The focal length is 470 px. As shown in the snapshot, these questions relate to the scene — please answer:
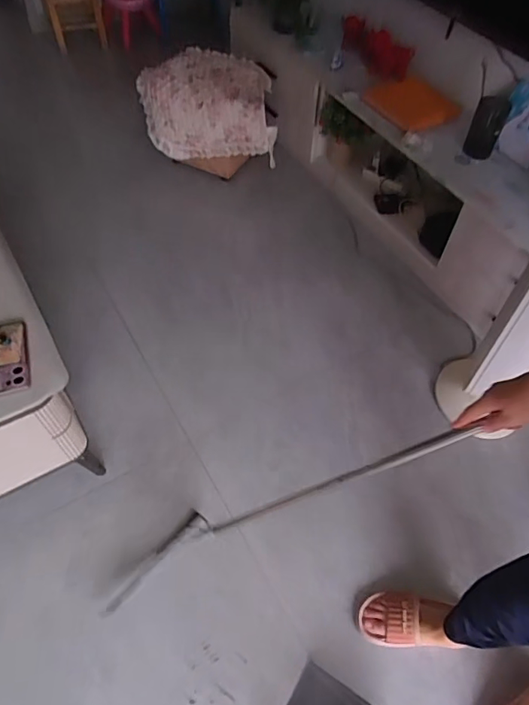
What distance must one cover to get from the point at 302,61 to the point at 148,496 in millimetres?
1582

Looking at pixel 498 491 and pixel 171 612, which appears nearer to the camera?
pixel 171 612

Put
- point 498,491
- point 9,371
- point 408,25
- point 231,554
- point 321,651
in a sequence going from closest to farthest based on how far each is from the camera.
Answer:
point 9,371 < point 321,651 < point 231,554 < point 498,491 < point 408,25

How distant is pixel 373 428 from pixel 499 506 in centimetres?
40.9

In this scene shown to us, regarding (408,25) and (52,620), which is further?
(408,25)

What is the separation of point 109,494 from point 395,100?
1471 mm

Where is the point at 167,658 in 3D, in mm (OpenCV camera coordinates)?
(-201, 649, 1025)

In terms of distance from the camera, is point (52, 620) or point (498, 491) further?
point (498, 491)

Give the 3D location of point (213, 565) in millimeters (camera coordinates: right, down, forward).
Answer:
(-115, 498, 1117)

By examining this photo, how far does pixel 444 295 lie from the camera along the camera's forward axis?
5.068 feet

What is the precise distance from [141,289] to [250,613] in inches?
39.12

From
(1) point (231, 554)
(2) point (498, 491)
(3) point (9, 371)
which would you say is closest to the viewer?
(3) point (9, 371)

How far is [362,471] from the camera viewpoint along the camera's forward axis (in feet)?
2.507

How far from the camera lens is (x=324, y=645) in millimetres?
1040

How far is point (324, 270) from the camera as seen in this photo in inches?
67.08

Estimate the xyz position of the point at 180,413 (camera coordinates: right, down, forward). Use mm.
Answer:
(-226, 167, 1325)

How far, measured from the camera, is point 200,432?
4.284 feet

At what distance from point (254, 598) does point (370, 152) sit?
151.0cm

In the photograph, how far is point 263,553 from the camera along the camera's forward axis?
1.160 m

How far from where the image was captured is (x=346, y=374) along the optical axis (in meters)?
1.499

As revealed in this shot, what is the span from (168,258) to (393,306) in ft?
2.672

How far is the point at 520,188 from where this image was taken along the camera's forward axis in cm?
130.2

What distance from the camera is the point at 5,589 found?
3.590 ft
